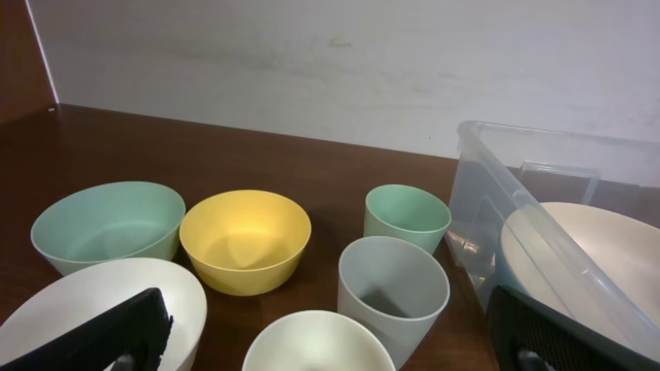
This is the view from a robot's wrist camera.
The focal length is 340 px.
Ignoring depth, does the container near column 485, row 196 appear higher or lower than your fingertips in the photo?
higher
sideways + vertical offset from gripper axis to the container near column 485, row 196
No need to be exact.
right: 6 inches, then down: 3 inches
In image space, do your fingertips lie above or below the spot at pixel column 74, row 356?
above
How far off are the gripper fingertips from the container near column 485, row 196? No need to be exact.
10 inches
